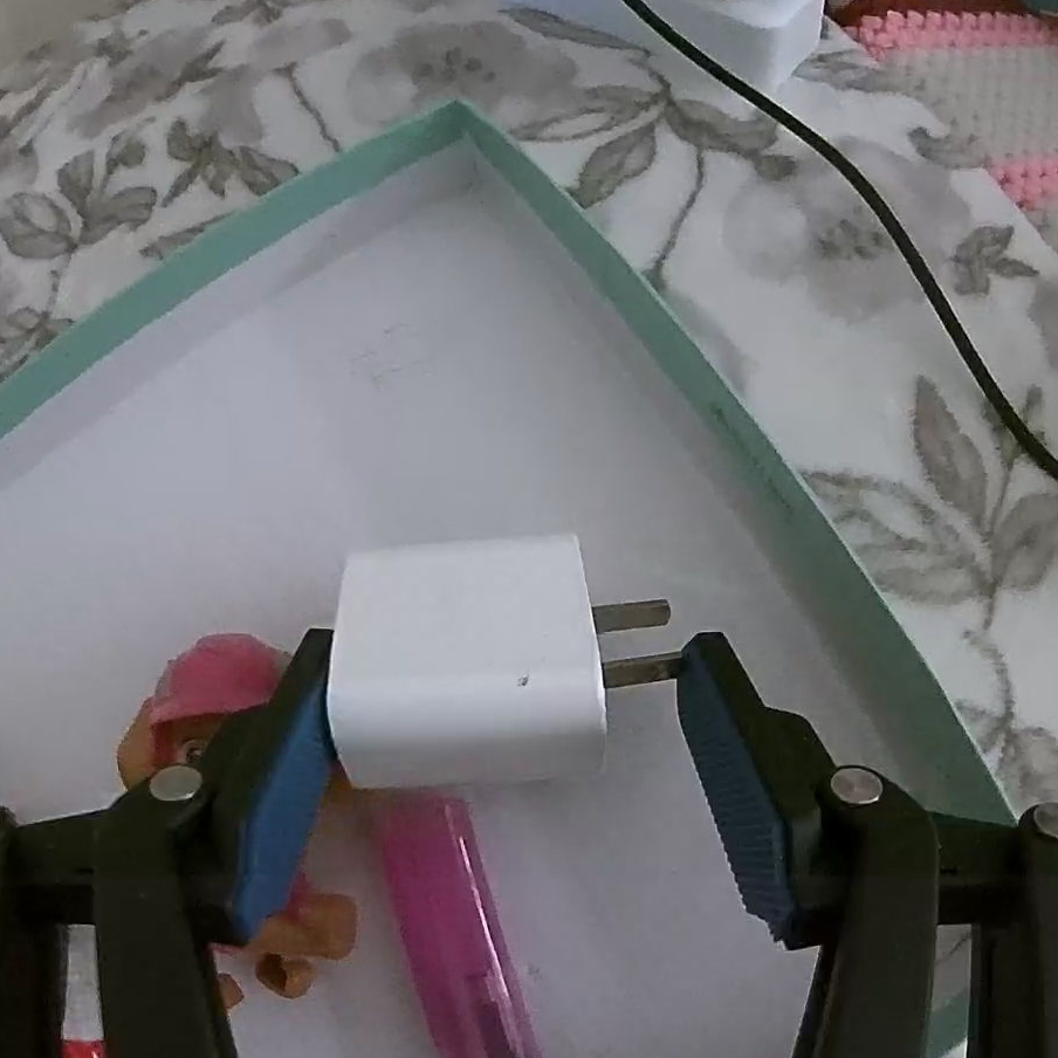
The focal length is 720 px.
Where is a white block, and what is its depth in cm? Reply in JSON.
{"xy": [465, 652], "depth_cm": 10.7}
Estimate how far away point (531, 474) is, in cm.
15.5
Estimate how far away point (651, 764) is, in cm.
12.9
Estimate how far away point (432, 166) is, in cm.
17.7
